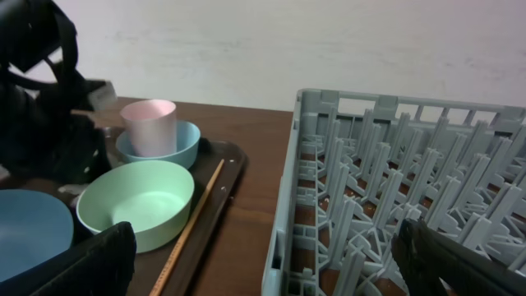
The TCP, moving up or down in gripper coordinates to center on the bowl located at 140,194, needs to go 125 millimetres down.
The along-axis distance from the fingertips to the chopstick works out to 131 millimetres.
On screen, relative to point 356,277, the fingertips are higher.
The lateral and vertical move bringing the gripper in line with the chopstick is 88 millimetres left and 141 millimetres down.
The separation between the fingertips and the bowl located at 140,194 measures 290 millimetres.
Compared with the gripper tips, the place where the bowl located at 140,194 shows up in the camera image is higher.
